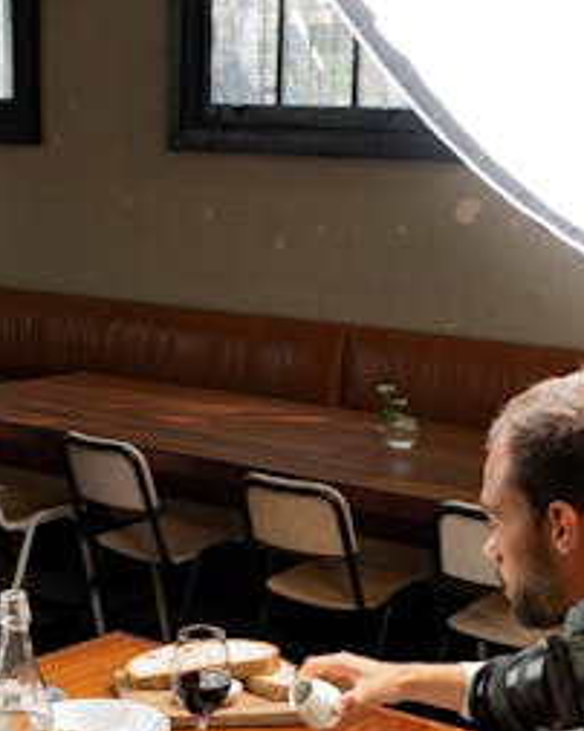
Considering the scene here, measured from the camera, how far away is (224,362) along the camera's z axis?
5935 mm

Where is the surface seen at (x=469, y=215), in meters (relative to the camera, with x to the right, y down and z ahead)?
(0.67, -0.56, 5.42)

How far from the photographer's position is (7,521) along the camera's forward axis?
4.68m

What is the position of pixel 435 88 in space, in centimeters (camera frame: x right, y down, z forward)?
(10, -20, 103)

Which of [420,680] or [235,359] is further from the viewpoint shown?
[235,359]

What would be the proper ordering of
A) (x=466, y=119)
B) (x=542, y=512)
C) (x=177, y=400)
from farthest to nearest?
1. (x=177, y=400)
2. (x=542, y=512)
3. (x=466, y=119)

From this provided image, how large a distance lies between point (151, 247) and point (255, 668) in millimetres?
4276

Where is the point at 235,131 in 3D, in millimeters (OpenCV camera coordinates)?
(-231, -957, 5961)

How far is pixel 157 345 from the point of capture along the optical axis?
20.2 feet

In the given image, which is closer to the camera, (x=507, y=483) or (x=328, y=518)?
(x=507, y=483)

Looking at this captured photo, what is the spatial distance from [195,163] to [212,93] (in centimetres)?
30

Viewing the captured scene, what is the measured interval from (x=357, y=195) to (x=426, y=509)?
7.12ft

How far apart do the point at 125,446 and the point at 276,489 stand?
55cm

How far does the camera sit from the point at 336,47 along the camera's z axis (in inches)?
224

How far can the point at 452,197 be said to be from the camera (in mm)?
5451

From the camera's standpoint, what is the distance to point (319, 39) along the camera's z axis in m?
5.73

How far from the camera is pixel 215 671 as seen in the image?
6.58ft

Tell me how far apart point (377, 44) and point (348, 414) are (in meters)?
4.06

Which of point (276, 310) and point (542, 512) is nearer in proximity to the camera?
point (542, 512)

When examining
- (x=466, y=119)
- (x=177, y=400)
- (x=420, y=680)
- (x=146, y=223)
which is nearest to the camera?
(x=466, y=119)

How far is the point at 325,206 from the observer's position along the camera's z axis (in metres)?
5.79

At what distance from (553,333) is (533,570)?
369 cm

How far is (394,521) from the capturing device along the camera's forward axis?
4.81 m
